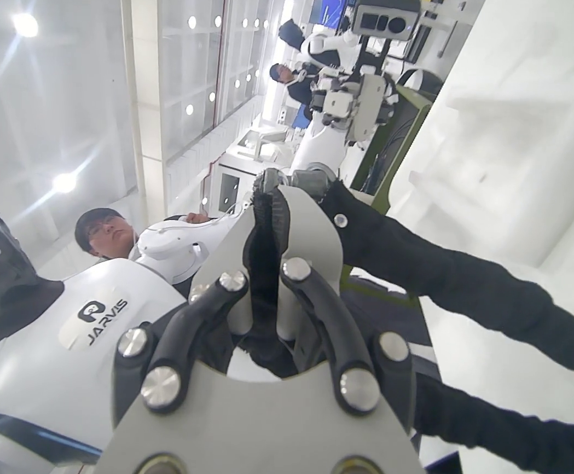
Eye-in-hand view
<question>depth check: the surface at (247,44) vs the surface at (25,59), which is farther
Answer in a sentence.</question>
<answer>The surface at (247,44) is the more distant one.</answer>
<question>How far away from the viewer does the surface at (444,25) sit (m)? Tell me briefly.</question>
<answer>Close to 2.19 meters.</answer>
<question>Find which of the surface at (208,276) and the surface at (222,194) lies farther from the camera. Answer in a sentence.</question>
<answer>That would be the surface at (222,194).</answer>
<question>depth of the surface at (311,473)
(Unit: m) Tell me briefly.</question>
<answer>0.05 meters or so.</answer>
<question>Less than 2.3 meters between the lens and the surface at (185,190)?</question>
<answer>no</answer>
